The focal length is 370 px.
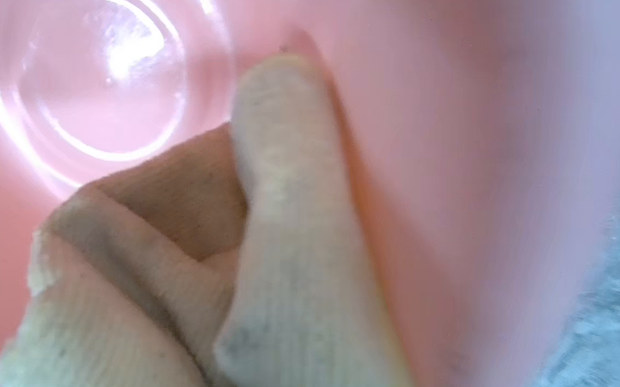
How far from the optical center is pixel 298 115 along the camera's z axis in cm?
8.2

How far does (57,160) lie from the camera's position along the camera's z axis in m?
0.129

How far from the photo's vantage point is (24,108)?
12.3 cm

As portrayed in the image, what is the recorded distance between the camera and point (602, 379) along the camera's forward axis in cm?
27.0

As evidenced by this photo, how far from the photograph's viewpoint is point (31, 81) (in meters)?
0.121

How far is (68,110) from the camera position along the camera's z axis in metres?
0.126

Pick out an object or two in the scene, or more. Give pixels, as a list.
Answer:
- cloth [159,309]

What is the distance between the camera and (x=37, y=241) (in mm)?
69

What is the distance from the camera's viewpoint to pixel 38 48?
11.8 centimetres
